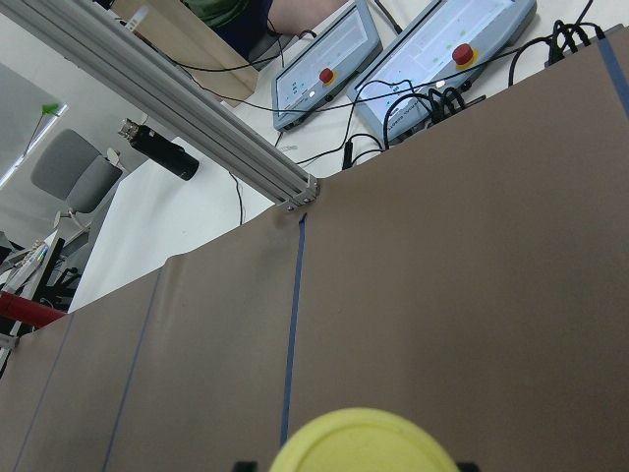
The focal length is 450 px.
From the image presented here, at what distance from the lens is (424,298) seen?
0.454 metres

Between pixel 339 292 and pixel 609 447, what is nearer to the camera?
pixel 609 447

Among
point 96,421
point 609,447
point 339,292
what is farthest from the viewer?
point 96,421

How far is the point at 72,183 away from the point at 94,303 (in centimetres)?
216.8

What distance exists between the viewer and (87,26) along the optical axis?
447 mm

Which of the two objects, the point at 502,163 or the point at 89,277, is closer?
the point at 502,163

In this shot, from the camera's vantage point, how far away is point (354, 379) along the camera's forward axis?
46.5 cm

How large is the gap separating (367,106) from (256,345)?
1.524ft

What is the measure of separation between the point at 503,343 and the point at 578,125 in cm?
21.8

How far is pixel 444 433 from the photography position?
37.8cm

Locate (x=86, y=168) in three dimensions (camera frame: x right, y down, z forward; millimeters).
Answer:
(-1458, -420, 2896)

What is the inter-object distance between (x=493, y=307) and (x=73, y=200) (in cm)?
304.5

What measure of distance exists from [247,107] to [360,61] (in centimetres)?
45.3

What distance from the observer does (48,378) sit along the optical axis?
1056mm

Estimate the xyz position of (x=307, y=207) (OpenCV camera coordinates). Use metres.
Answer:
(-0.012, -0.038, 0.655)

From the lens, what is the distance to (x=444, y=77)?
700 mm

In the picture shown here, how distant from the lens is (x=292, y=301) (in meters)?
0.587

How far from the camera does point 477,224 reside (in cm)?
45.1

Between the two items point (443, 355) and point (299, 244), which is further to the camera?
point (299, 244)

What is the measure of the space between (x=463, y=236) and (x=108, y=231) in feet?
4.721

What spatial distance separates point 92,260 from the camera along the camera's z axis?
156.9 cm

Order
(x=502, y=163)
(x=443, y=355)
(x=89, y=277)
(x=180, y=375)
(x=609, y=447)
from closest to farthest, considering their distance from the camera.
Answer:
1. (x=609, y=447)
2. (x=443, y=355)
3. (x=502, y=163)
4. (x=180, y=375)
5. (x=89, y=277)

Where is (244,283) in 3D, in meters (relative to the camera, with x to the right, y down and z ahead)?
(-0.107, 0.074, 0.683)
